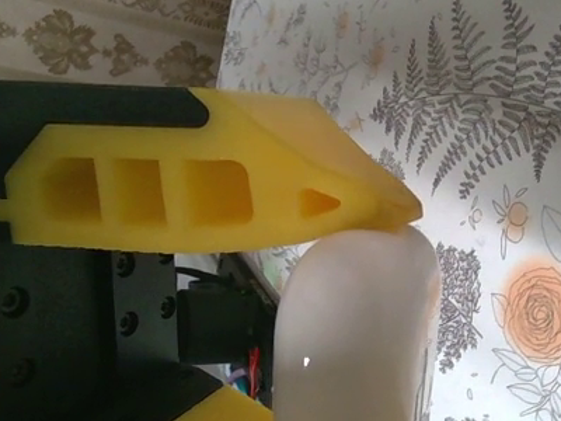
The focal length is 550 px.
Ranking the point at (4, 70) and the point at (518, 303) by depth, the farther comes out as the point at (4, 70).
The depth of the point at (115, 80) is 67.3 cm.
The point at (543, 327) sits 20.7 cm from the camera.
